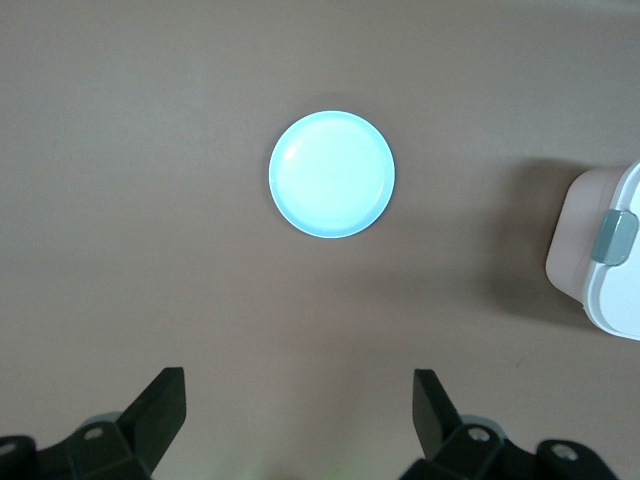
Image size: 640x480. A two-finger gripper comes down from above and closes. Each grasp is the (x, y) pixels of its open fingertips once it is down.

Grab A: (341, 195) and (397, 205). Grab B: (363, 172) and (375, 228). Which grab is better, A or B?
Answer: A

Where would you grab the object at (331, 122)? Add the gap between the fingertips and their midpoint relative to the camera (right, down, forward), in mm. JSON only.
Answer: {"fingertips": [[348, 181], [399, 193]], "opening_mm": 81, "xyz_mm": [78, -87, 592]}

